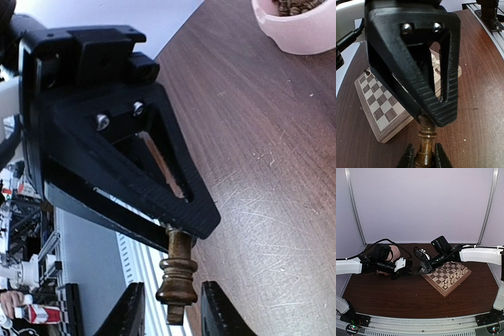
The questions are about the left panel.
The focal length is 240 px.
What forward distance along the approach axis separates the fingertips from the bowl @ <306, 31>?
That'd be 19.3 cm.

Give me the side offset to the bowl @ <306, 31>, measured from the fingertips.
My estimate is 15.5 cm right.

